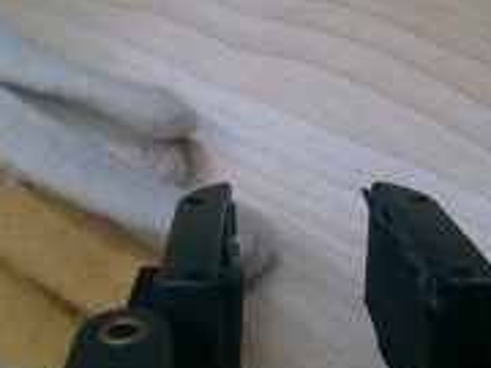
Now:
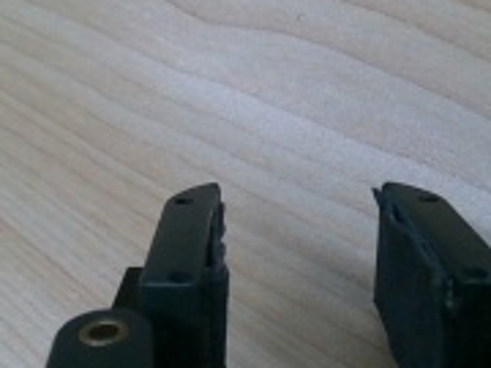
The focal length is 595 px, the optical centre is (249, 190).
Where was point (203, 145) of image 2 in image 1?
[232, 141]
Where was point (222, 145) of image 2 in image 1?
[247, 141]
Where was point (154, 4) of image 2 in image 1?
[190, 32]
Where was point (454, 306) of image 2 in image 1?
on the gripper
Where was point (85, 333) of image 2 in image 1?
on the gripper
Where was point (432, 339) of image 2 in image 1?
on the gripper
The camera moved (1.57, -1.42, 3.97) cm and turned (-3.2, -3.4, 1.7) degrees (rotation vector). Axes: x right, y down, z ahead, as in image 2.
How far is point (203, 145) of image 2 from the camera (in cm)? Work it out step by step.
Same point in image 1: (232, 141)
Lens distortion: small
Corrected for the turn = (232, 141) rotated by (3.2, 3.4, -1.7) degrees = (265, 107)
Disparity in x = 265 − 203 = 62 px
Pixels from centre = 265 − 249 = 16 px
Depth = (focal length × move right − pixels from centre × move ahead) ÷ disparity = (595 × 1.57 − 16 × 3.97) ÷ 62 = (934.15 − 63.52) ÷ 62 = 870.63 ÷ 62 = 14.0 cm
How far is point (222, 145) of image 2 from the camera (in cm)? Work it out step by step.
Same point in image 1: (247, 141)
Lens distortion: small
Corrected for the turn = (247, 141) rotated by (3.2, 3.4, -1.7) degrees = (280, 107)
Disparity in x = 280 − 222 = 58 px
Pixels from centre = 280 − 249 = 31 px
Depth = (focal length × move right − pixels from centre × move ahead) ÷ disparity = (595 × 1.57 − 31 × 3.97) ÷ 58 = (934.15 − 123.07) ÷ 58 = 811.08 ÷ 58 = 14.0 cm
